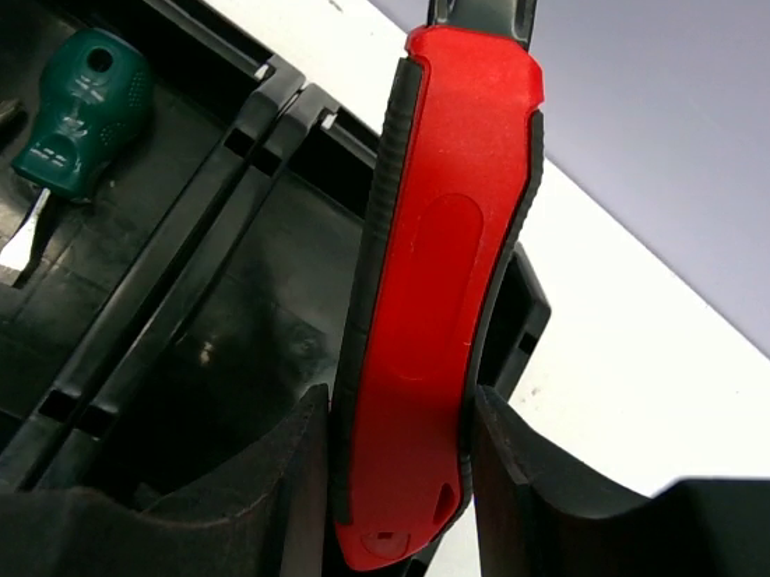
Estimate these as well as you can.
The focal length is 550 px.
**Question:** Relative to the red utility knife located at (460, 152), does the green screwdriver located at (97, 83) belong to the foreground or the background of the shot?
**Answer:** the background

**Question:** If the camera image were accidentally flipped horizontally twice, which side of the gripper would the green screwdriver located at (97, 83) be on, left or right?
**Answer:** left

**Question:** Would you need to add to the green screwdriver located at (97, 83)'s x-coordinate to reach the centre's x?
**Answer:** yes

